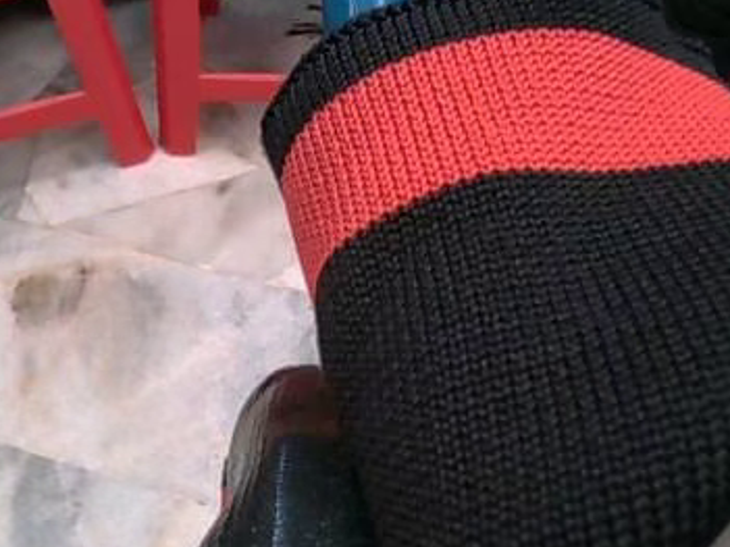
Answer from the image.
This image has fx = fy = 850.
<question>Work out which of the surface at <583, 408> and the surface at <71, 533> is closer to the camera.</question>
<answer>The surface at <583, 408></answer>
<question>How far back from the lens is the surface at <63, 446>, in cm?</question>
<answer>95.2cm</answer>
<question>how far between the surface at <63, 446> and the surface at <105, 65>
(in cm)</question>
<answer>50.5cm</answer>
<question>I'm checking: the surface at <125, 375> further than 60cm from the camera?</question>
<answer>Yep</answer>
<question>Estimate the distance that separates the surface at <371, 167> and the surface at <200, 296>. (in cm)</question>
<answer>104.5cm</answer>
